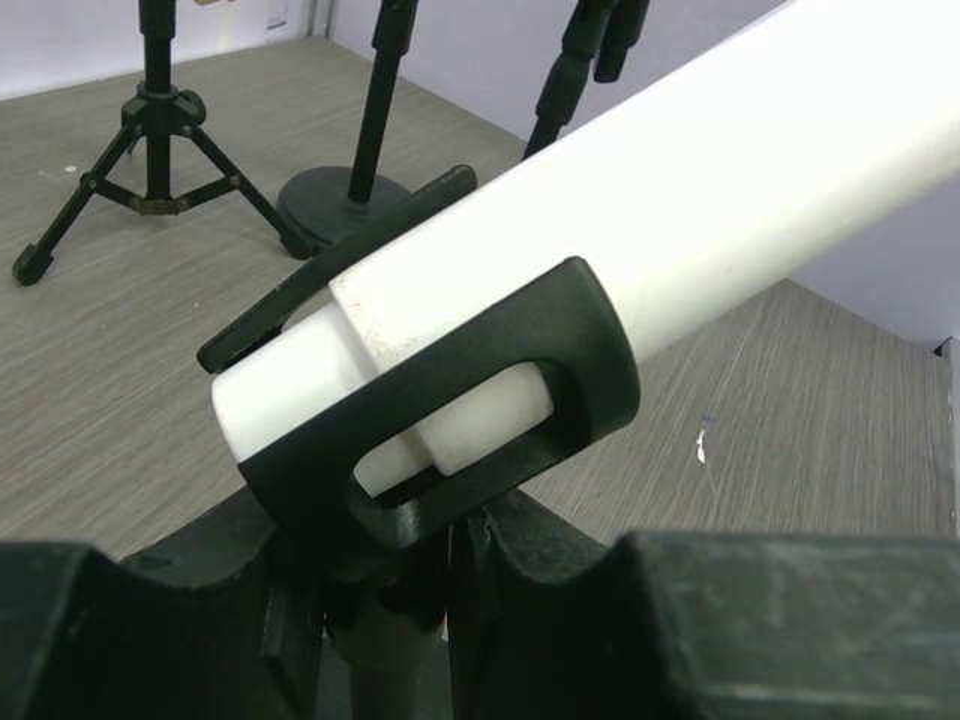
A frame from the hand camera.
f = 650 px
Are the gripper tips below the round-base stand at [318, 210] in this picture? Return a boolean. true
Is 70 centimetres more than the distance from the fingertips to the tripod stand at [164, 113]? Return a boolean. true
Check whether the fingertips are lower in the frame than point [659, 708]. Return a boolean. false
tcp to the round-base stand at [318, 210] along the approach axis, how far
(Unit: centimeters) around 28.6 centimetres
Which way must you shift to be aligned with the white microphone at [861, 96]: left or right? right
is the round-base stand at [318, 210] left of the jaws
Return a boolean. true
